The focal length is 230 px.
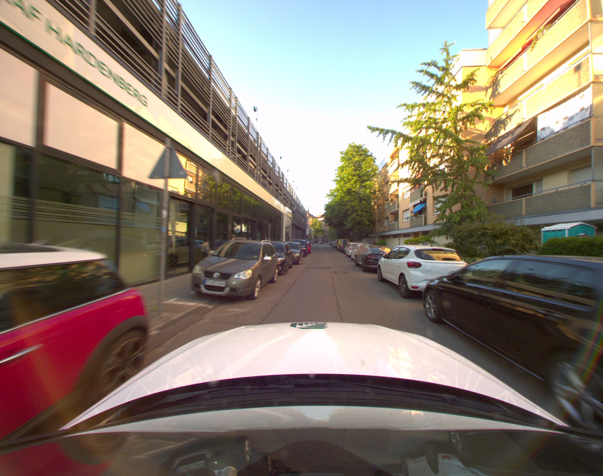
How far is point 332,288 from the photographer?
7452 millimetres

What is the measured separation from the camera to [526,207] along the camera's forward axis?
12.6m

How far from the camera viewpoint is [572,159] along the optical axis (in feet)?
36.8

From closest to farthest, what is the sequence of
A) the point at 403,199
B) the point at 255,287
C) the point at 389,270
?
the point at 255,287 → the point at 389,270 → the point at 403,199

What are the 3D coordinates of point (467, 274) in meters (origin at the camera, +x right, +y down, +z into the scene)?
(2.63, 0.60, 3.67)

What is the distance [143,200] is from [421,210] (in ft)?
100

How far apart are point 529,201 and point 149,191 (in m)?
33.2

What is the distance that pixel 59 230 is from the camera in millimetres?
18863

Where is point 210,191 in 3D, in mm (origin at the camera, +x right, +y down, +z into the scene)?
(-14786, -6964, 34988)

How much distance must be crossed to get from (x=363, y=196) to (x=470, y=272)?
1207 inches

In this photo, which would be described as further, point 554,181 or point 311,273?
point 554,181

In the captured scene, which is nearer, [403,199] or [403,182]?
[403,182]

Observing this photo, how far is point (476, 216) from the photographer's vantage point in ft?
38.6

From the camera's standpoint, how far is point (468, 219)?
37.4 ft

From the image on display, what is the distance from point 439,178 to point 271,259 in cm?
1237

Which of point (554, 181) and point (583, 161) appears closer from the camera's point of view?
point (583, 161)

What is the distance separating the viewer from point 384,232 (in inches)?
1338

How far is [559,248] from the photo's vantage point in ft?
20.9

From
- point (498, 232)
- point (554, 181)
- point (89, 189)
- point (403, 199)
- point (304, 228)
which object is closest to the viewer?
point (498, 232)

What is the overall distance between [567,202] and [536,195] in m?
1.65

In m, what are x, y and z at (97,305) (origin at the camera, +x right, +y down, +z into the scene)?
(-1.86, 0.61, 2.02)

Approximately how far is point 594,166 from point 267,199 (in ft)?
63.3

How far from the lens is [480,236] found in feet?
32.8
